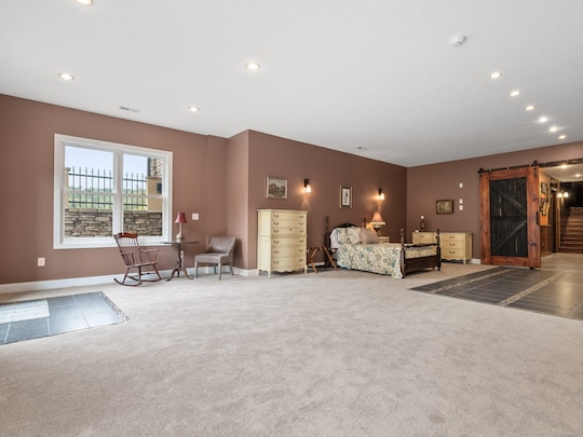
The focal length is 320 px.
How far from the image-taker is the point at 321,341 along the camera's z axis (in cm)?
271

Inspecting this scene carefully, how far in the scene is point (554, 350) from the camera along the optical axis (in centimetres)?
247

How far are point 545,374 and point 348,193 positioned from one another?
6232mm

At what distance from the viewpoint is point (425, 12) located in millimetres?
2738

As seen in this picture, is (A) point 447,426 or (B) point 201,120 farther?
(B) point 201,120

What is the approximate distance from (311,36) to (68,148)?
14.7ft

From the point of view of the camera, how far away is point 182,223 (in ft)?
20.6

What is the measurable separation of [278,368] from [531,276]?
6.00 metres

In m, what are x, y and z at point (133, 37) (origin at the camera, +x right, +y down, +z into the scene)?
(-1.59, -1.82, 3.27)

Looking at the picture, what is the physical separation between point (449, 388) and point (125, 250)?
5.39m

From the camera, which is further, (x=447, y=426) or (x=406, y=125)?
(x=406, y=125)

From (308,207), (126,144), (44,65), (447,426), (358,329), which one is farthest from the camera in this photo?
(308,207)

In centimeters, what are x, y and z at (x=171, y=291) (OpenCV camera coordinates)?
(-177, 108, 477)

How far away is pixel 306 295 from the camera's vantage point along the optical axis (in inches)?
176

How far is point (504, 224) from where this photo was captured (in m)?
7.62

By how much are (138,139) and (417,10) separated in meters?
5.02

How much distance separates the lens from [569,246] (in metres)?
10.9

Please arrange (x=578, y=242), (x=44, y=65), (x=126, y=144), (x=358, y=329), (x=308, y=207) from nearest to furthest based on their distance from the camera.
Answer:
(x=358, y=329) → (x=44, y=65) → (x=126, y=144) → (x=308, y=207) → (x=578, y=242)

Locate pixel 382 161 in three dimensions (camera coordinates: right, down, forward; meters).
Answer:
(2.61, -1.63, 9.00)

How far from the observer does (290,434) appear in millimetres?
1528

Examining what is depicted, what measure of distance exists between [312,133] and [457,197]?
187 inches

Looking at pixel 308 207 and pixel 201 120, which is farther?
pixel 308 207

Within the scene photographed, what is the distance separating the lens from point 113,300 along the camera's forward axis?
4.28 m
